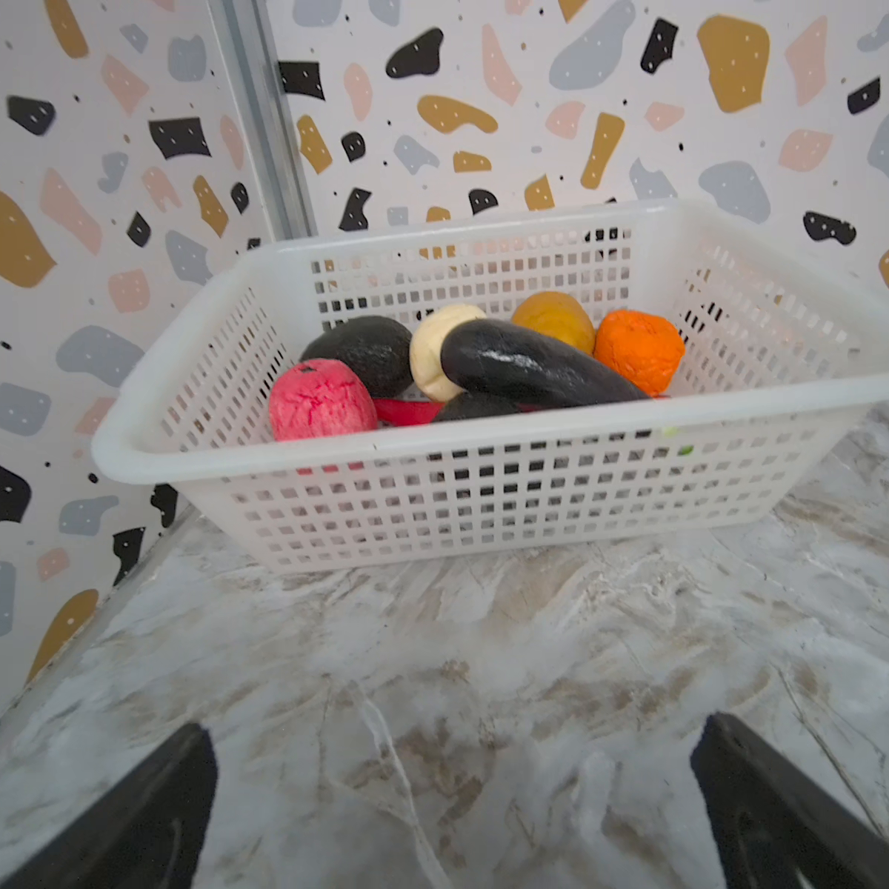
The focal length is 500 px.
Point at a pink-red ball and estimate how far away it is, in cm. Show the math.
Position in the image: (320, 399)
Edge pixels: (269, 404), (368, 393)
Size in pixels = √((368 − 269)² + (404 − 393)²) = 100 px
True size ≈ 6.0 cm
Depth = focal length × true size ÷ size in pixels = 500 × 6.0 ÷ 100 = 30.0 cm
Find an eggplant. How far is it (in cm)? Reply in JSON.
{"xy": [530, 370], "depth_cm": 28.3}
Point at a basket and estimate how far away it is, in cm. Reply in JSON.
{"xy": [522, 438], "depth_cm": 18.5}
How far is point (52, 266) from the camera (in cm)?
29.3
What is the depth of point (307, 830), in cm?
18.5
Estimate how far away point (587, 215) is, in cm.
37.5
